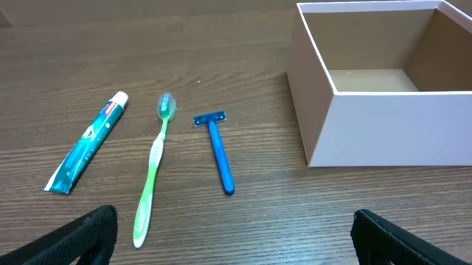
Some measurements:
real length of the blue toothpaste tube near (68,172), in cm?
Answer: 15
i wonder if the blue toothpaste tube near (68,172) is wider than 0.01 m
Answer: yes
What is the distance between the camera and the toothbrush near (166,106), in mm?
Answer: 305
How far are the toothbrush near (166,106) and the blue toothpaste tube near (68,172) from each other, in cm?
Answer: 13
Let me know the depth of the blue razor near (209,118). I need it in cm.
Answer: 31
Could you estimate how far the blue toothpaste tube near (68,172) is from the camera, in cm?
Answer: 25
